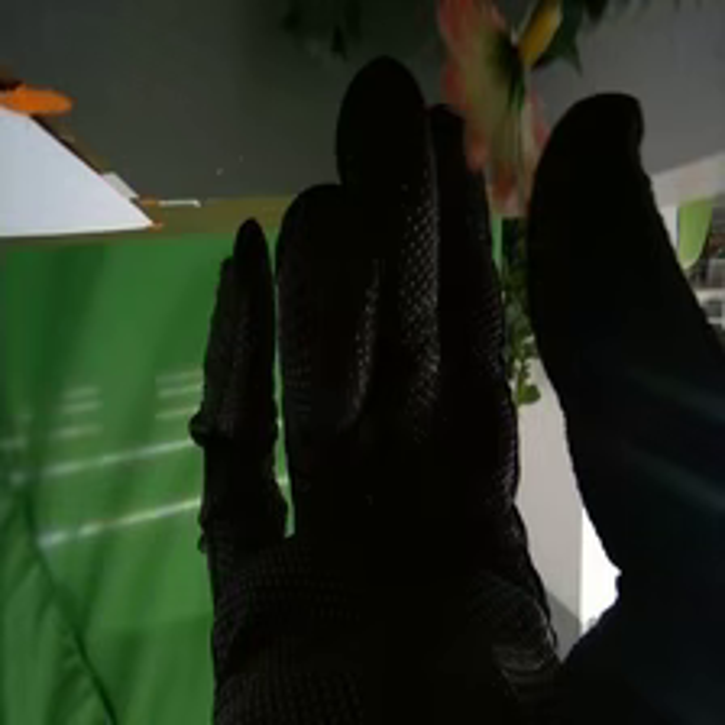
> What distance separates pixel (108, 432) from the camera?
A: 1.14 meters
B: 1.64 meters
C: 2.35 meters
D: 3.38 meters
A
> Can you estimate how far pixel (166, 412) is from pixel (108, 432)?
A: 0.17 meters
B: 0.12 meters
A
> i need the depth for pixel (189, 522)
A: 5.47 meters
B: 1.24 meters
C: 2.60 meters
B
> Quick one: depth of pixel (72, 451)?
A: 1.11 meters
B: 0.61 meters
C: 0.18 meters
D: 0.33 meters
A
> What depth does the camera see pixel (27, 373) at?
A: 0.50 meters
B: 1.06 meters
B
> Please tell me the depth of pixel (166, 412) as seen from the camera.
A: 3.10 meters
B: 1.20 meters
C: 1.93 meters
B
> Calculate the distance from pixel (72, 451) to pixel (27, 373).
A: 0.10 meters
B: 0.06 meters
C: 0.17 meters
C
